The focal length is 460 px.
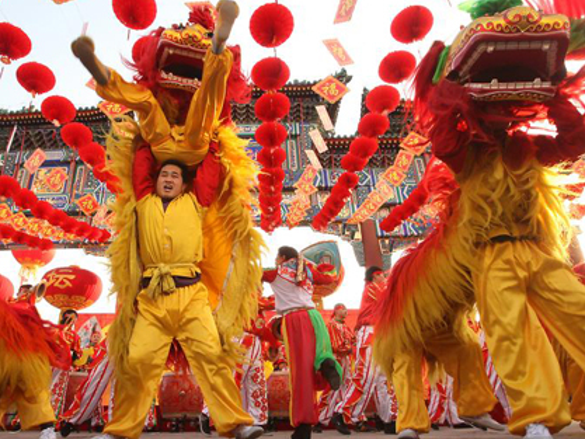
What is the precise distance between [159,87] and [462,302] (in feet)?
6.37

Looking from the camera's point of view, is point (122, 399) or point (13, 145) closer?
point (122, 399)

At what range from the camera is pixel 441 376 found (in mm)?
2798

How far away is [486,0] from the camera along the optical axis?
2290mm

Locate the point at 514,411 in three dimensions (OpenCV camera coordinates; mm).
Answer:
(871, 763, 1906)

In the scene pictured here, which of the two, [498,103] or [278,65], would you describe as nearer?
[498,103]

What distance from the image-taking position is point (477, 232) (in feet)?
7.15

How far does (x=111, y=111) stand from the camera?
184 inches

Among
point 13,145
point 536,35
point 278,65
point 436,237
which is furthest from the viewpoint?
point 13,145

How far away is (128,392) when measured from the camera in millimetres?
2026

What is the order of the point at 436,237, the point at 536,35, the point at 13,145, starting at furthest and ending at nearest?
the point at 13,145
the point at 436,237
the point at 536,35

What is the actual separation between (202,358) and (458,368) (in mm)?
1427

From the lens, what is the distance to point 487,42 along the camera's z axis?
203 cm

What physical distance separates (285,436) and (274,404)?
2066mm

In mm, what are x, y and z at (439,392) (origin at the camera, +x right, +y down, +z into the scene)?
(1454, 1725, 4729)

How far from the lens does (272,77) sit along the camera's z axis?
4.29 metres

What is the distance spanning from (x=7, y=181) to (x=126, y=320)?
4151 millimetres

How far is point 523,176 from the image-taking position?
219 cm

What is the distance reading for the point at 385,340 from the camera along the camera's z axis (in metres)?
2.62

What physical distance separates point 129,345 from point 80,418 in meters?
1.64

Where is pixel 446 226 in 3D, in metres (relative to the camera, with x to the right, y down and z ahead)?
(0.77, 0.04, 2.40)

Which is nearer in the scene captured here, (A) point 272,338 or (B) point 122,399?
(B) point 122,399

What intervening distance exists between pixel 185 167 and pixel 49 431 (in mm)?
1741
